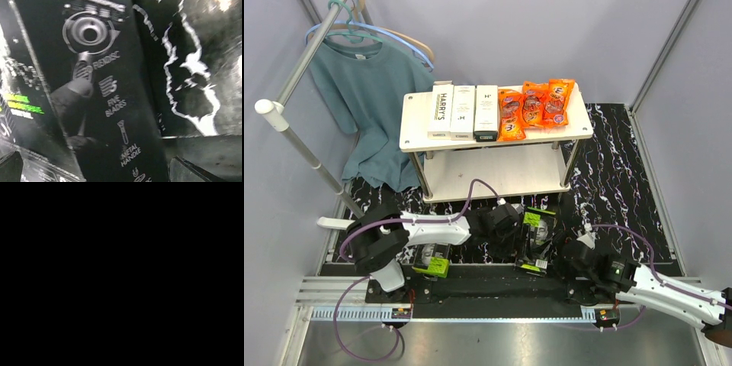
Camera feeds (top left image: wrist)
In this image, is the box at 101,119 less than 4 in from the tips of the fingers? yes
